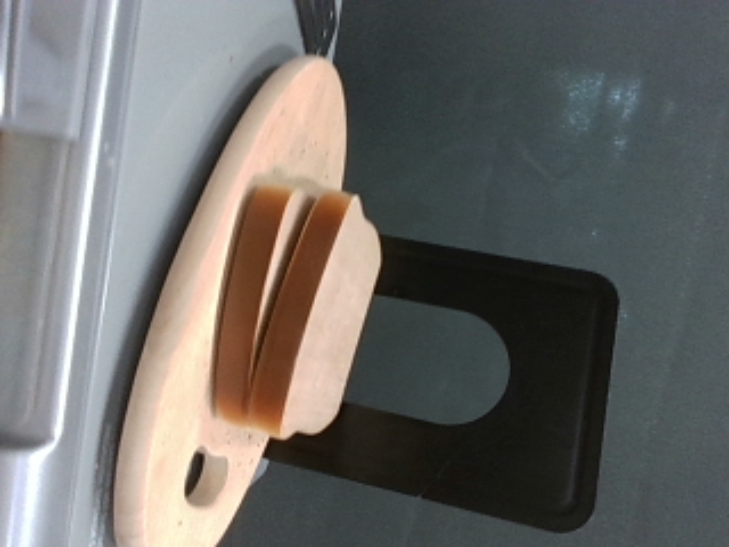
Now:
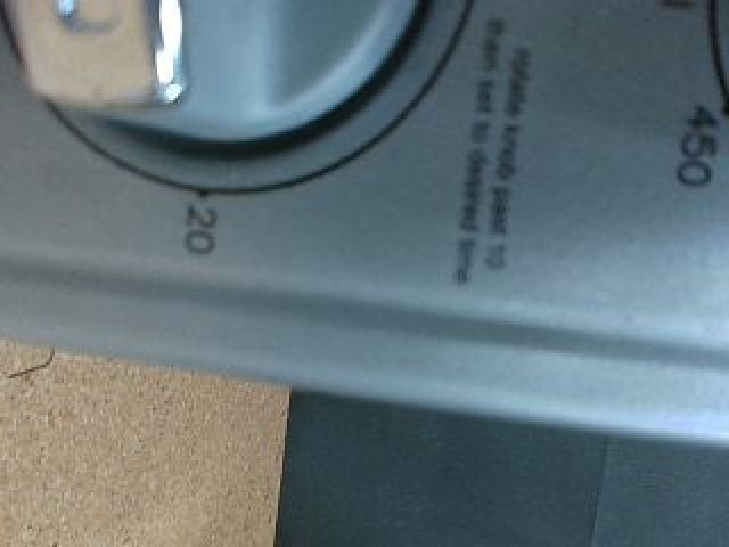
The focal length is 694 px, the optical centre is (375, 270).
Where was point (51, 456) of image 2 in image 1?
out of view
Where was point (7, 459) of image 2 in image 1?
out of view
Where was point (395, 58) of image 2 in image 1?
out of view
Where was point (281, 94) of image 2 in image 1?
out of view
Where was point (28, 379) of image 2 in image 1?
out of view
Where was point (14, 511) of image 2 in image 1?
out of view
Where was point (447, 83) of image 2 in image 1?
out of view
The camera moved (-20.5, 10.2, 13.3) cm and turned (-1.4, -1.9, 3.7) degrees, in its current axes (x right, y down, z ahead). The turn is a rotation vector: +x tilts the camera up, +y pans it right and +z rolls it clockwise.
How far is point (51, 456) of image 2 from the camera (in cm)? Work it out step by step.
Same point in image 1: out of view, so can't triangulate
Estimated depth ≈ 22.7 cm
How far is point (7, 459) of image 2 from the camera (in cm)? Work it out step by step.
Same point in image 1: out of view, so can't triangulate
Estimated depth ≈ 20.7 cm
